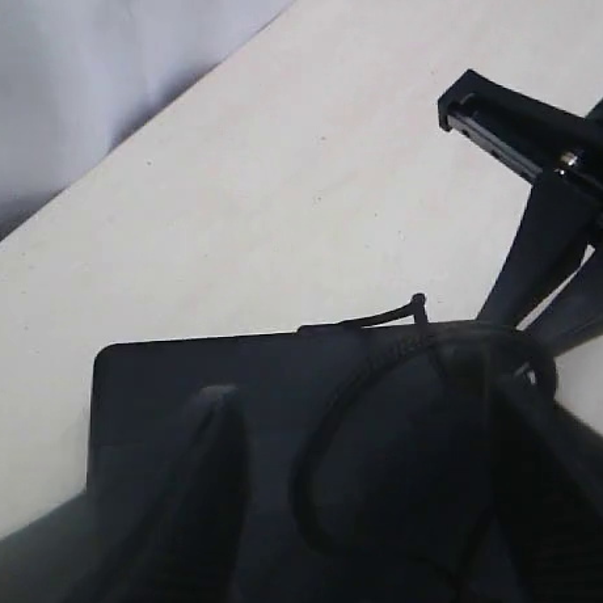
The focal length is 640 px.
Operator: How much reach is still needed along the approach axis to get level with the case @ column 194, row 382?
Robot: 23 cm
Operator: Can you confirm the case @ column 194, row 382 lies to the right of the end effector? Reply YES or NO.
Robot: NO
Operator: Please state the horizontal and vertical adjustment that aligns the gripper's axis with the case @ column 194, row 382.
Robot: left 10 cm, then down 11 cm
